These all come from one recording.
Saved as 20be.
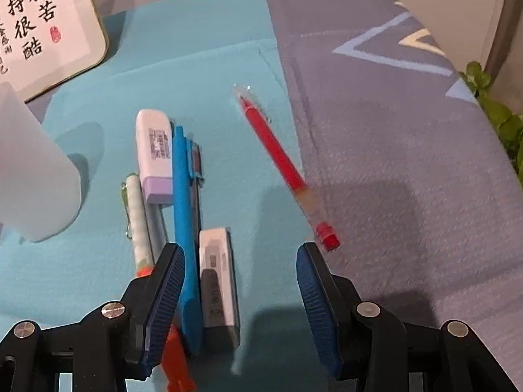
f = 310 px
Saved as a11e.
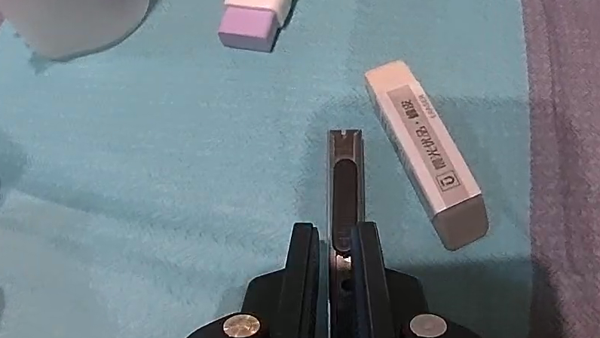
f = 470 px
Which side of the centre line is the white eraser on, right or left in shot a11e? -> right
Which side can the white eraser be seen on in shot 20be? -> left
